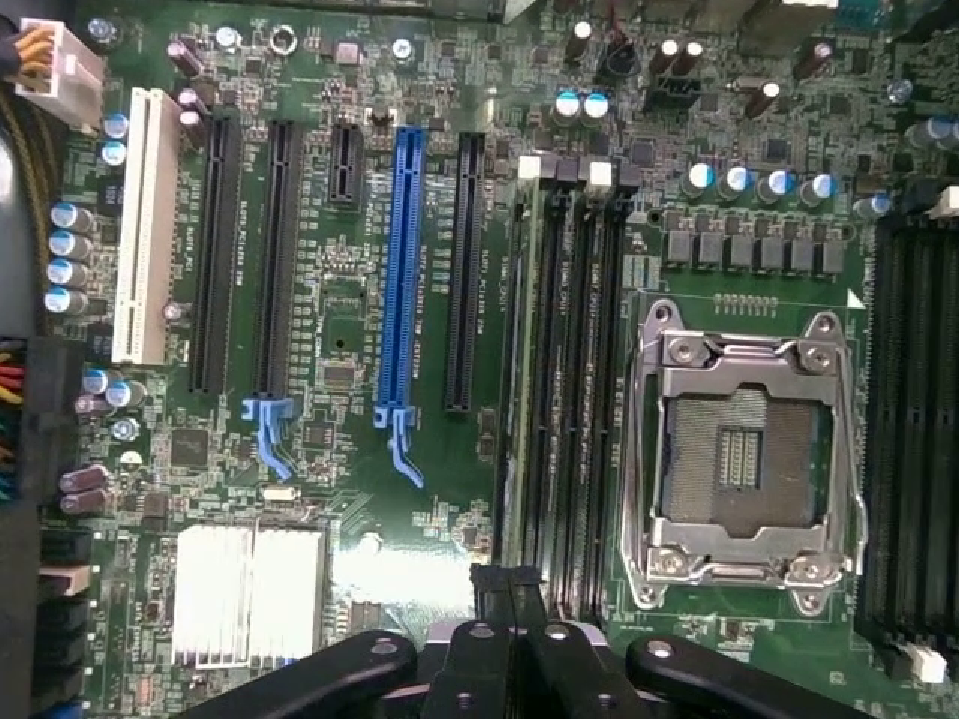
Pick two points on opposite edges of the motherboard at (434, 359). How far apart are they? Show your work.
True size ≈ 26.4 cm
Endpoints: (87, 359), (874, 359)
Size in the image = 874 − 87 = 787 px
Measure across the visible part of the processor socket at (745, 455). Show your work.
True size ≈ 8.3 cm
Endpoints: (741, 585), (750, 335)
Size in the image = √((750 − 741)² + (585 − 335)²) = 250 px
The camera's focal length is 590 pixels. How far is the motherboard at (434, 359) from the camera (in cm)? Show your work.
Depth = focal length × true size ÷ size in the image = 590 × 26.4 ÷ 787 = 19.8 cm
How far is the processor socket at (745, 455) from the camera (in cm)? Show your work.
Depth = focal length × true size ÷ size in the image = 590 × 8.3 ÷ 250 = 19.6 cm
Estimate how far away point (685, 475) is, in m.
0.20
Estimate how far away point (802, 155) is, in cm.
20.1
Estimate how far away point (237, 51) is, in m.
0.20
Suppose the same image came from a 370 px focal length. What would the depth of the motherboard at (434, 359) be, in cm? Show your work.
Depth = focal length × true size ÷ size in the image = 370 × 26.4 ÷ 787 = 12.4 cm
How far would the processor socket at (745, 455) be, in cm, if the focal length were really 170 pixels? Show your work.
Depth = focal length × true size ÷ size in the image = 170 × 8.3 ÷ 250 = 5.6 cm
